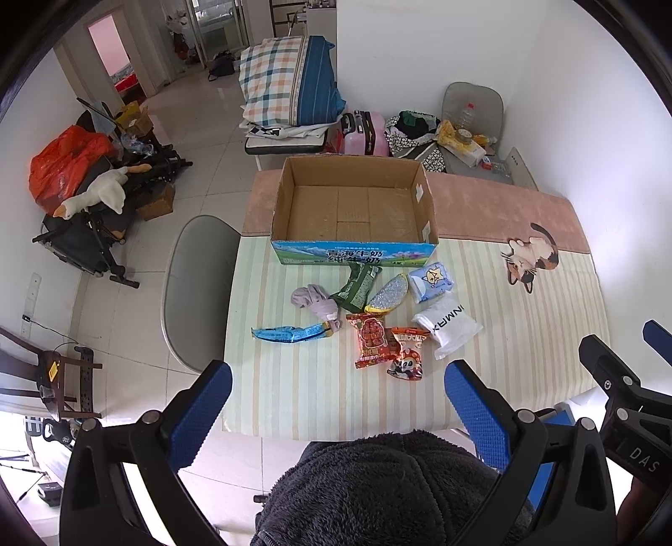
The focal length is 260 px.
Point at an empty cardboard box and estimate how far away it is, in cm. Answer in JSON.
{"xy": [355, 210], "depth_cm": 62.6}
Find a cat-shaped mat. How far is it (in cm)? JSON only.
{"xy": [531, 256], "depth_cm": 59.2}
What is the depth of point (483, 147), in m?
1.111
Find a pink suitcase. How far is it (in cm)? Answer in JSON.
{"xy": [366, 132], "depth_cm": 107.3}
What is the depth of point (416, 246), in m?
0.479
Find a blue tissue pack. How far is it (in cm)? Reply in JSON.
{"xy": [433, 282], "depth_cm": 53.8}
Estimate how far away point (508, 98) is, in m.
0.897
